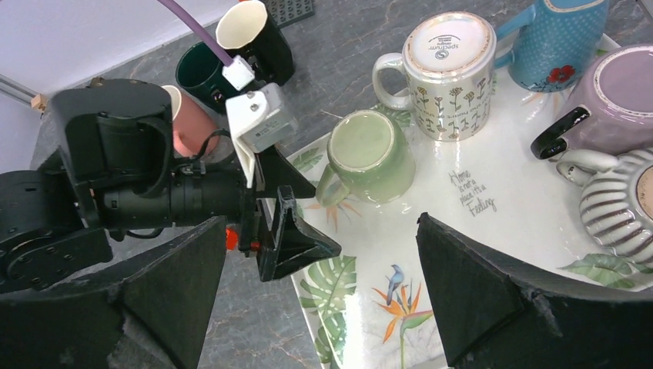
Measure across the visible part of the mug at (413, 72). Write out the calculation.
Physical size ~ 12.2 cm
Endpoints: (372, 68), (490, 80)
Apparent size = sqrt((490 - 372)**2 + (80 - 68)**2) = 119 px
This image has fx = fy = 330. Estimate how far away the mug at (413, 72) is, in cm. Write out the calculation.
Distance from the camera = focal length * physical size / apparent size = 330 * 12.2 / 119 = 33.8 cm
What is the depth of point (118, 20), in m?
0.674
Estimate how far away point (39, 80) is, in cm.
79.5
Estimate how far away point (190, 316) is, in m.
0.108
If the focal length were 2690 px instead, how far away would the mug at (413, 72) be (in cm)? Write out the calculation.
Distance from the camera = focal length * physical size / apparent size = 2690 * 12.2 / 119 = 275.8 cm
